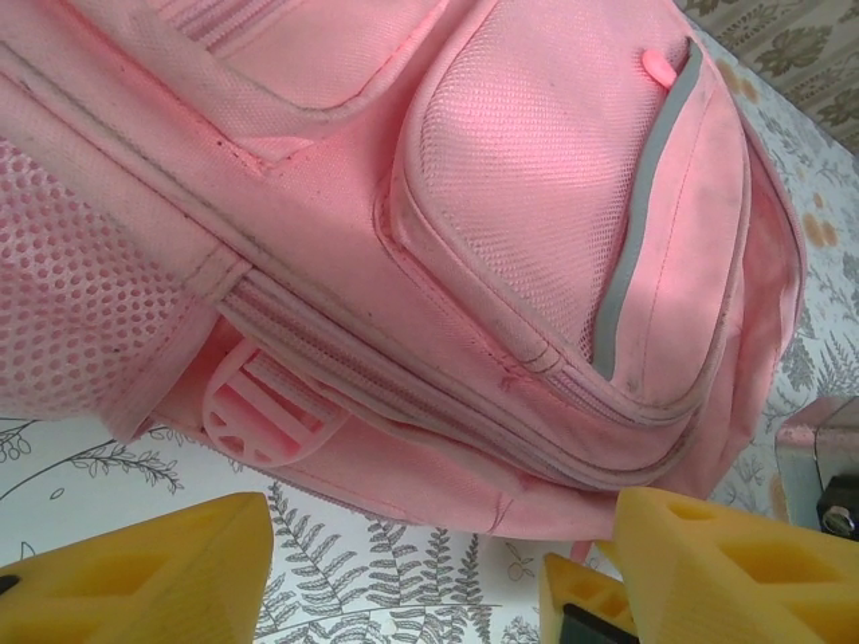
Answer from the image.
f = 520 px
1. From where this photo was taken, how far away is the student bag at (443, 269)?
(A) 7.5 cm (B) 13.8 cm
(B)
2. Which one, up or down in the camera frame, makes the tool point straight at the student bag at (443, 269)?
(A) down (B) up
(B)
